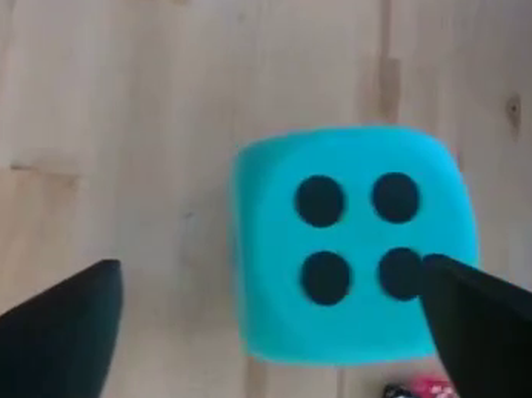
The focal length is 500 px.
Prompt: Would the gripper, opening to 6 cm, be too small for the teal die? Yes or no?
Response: yes

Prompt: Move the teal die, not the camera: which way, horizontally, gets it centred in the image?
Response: left

